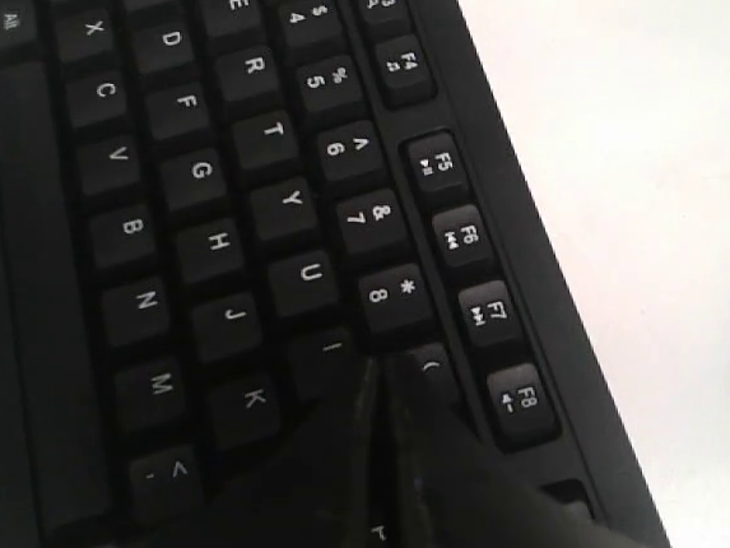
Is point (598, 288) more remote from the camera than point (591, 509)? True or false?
True.
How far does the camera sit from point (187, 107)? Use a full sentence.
Point (187, 107) has a depth from the camera of 15.7 cm.
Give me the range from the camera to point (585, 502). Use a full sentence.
Point (585, 502) lies at roughly 12.9 cm from the camera.
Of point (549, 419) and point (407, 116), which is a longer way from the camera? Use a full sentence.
Looking at point (549, 419) and point (407, 116), the one further back is point (407, 116).
